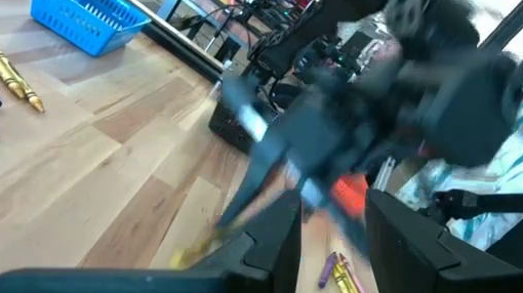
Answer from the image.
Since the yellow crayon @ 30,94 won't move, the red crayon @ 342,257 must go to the left in the image to meet it.
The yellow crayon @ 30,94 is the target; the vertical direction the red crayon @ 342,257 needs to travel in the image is up.
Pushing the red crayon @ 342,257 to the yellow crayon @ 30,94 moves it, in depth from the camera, closer
